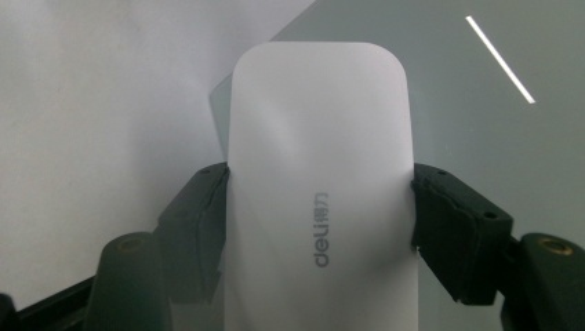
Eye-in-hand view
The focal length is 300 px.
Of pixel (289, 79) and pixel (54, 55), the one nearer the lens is pixel (289, 79).
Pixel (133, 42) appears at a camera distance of eighteen centimetres.
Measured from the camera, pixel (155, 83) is eighteen centimetres away.
